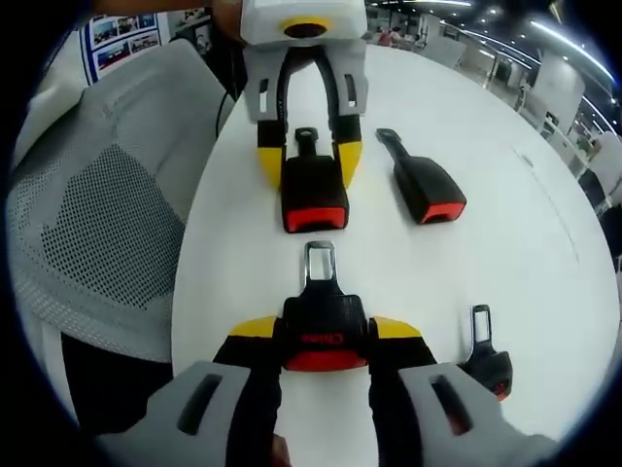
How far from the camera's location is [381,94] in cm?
34.0

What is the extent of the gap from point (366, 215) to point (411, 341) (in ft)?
0.403

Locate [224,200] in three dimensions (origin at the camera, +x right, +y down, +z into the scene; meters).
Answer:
(-0.093, -0.033, 0.192)

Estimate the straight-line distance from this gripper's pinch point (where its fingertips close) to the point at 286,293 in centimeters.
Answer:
3.7

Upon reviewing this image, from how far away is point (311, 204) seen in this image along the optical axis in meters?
0.150

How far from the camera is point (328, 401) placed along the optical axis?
0.102 m

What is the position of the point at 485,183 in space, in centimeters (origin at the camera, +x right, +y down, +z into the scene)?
(24.5, -7.3, 21.8)

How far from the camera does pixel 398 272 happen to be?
0.152m

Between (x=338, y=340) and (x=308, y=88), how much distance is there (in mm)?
443

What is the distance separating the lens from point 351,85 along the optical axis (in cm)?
12.6

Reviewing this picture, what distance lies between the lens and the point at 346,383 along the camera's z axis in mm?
108

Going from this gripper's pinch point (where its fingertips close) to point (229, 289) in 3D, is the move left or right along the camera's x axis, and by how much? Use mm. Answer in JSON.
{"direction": "left", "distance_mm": 70}

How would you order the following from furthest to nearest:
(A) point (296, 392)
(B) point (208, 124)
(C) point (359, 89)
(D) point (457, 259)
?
(B) point (208, 124), (D) point (457, 259), (C) point (359, 89), (A) point (296, 392)

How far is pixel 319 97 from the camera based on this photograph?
32.0cm

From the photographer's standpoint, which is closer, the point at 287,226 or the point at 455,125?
the point at 287,226

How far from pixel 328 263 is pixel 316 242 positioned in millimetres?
20

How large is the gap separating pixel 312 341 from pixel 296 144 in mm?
211

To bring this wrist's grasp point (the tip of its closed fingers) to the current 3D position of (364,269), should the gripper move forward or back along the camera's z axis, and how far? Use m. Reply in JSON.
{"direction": "forward", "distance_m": 0.028}

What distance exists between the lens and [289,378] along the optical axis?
11.0cm

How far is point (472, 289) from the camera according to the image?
0.459 ft

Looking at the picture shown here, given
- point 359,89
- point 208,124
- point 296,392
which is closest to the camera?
point 296,392

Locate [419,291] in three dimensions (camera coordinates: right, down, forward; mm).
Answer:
(80, 45, 143)

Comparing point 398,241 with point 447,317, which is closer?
point 447,317

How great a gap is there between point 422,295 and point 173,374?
0.674 feet

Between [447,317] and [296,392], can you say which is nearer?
[296,392]

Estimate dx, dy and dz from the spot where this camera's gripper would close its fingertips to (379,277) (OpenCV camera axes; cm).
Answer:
(4.4, -2.8, 2.4)

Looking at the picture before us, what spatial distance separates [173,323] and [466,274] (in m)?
0.254
